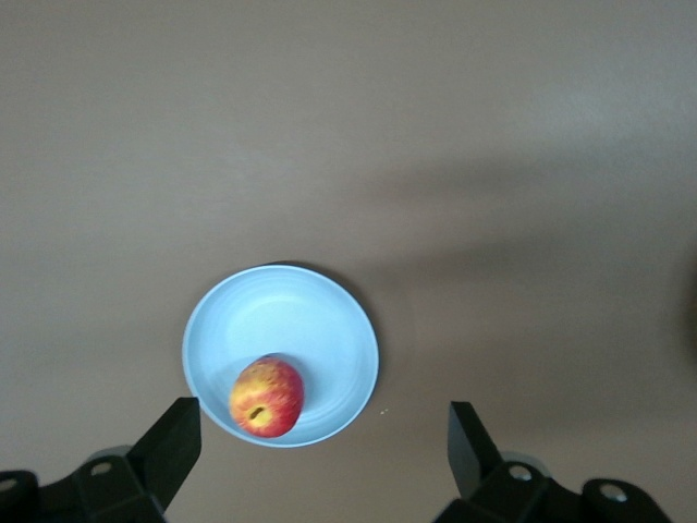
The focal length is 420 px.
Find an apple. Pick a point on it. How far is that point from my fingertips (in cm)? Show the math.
Where the fingertips would meet: pixel (325, 425), depth ~ 16.4 cm
Apple: pixel (267, 398), depth ~ 39.7 cm
Ahead = object depth - fingertip depth = 39.7 - 16.4 = 23.3 cm
Right of the fingertips ~ -6.9 cm
Down from the fingertips ~ 6.2 cm
Straight-line distance = sqrt(ahead**2 + right**2 + down**2) = sqrt(23.3**2 + (-6.9)**2 + 6.2**2) = 25.1 cm
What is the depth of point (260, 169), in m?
0.42
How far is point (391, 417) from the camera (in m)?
0.47
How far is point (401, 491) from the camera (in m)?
0.49
